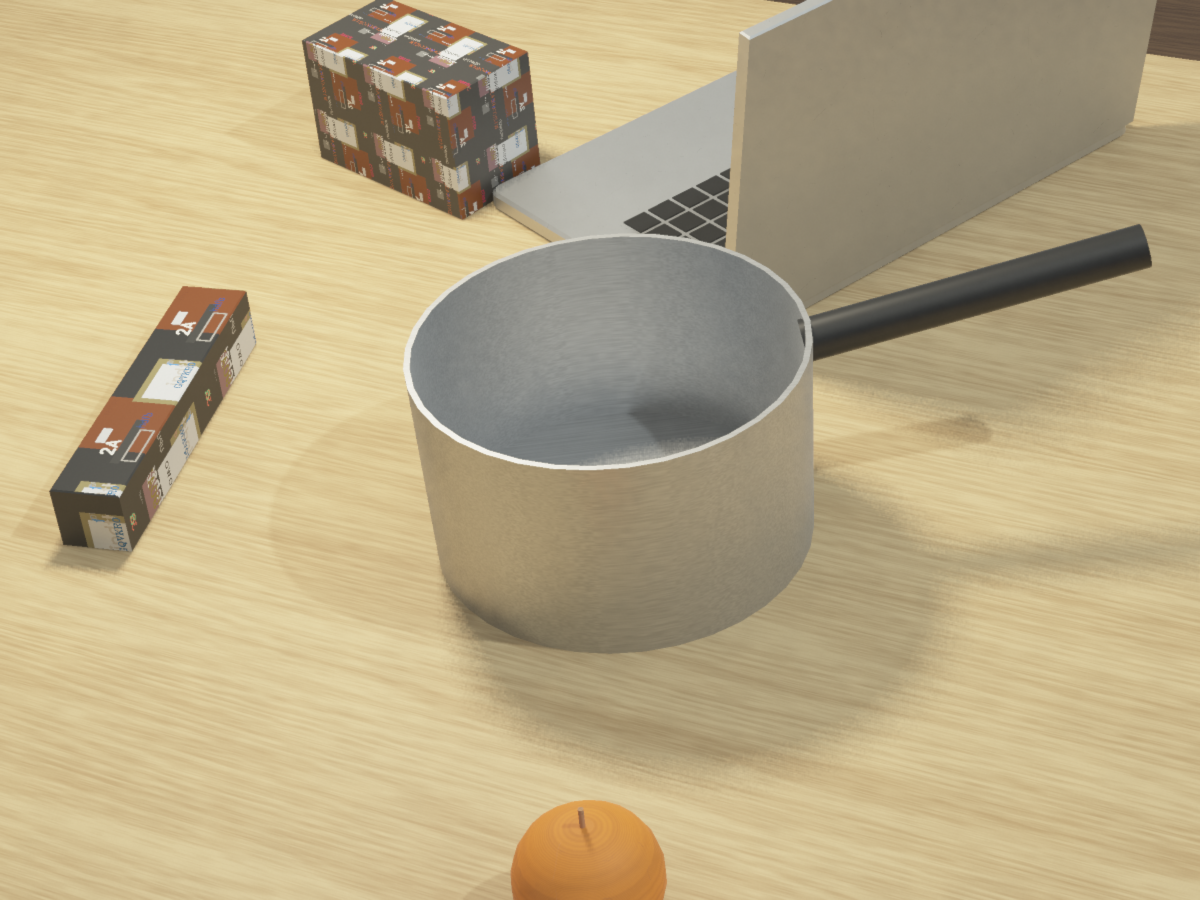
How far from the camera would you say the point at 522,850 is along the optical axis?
109.9cm

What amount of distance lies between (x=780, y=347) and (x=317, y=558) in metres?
0.261

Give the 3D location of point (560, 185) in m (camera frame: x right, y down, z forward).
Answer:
(-0.024, -0.161, 1.596)

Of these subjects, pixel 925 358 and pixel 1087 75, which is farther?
pixel 1087 75

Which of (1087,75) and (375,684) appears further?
(1087,75)

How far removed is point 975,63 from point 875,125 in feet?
0.250

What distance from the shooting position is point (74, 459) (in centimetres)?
136.8

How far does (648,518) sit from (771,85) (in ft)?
0.867

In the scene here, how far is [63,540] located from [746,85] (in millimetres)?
426

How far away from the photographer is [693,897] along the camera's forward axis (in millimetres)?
1138

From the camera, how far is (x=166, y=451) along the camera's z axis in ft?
4.574

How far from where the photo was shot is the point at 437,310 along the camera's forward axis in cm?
131.8

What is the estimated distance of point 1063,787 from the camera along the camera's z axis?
1172 mm

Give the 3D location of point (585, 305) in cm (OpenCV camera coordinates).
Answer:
(-0.8, -7.6, 137.6)

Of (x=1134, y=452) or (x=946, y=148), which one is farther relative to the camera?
(x=946, y=148)

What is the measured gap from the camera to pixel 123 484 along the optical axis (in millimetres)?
1348

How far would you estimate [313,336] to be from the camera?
1.509 meters
